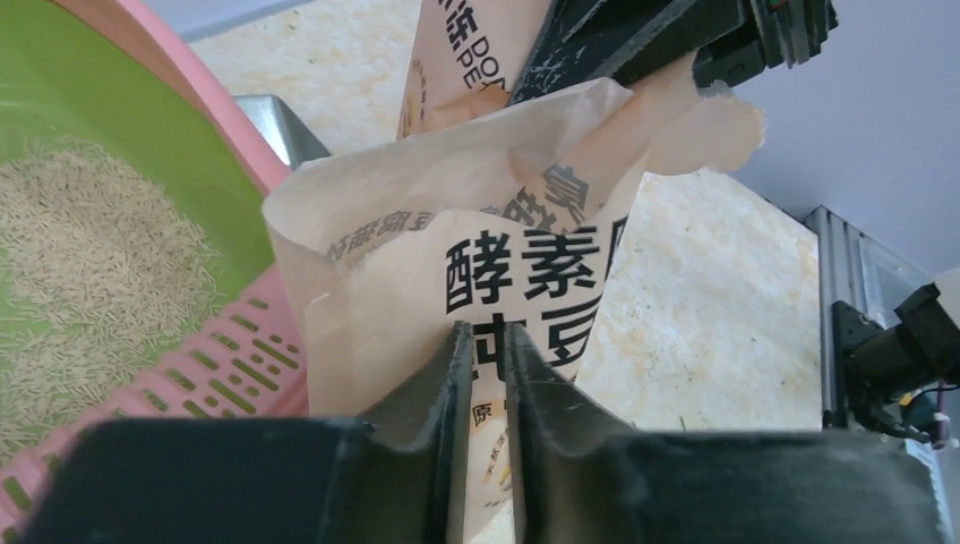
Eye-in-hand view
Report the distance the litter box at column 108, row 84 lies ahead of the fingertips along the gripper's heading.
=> 22.5 centimetres
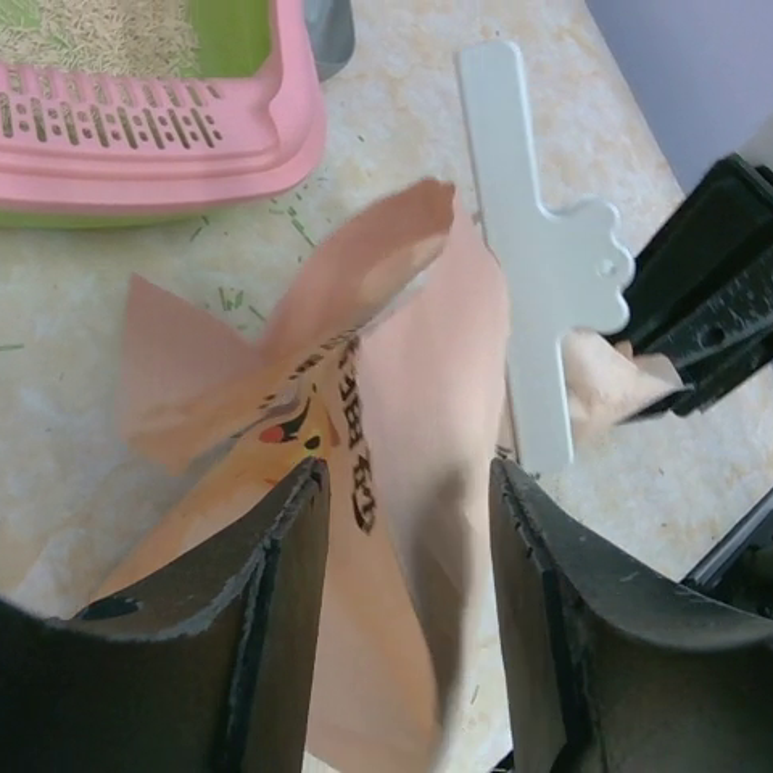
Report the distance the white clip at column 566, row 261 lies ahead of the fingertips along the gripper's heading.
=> 9.8 centimetres
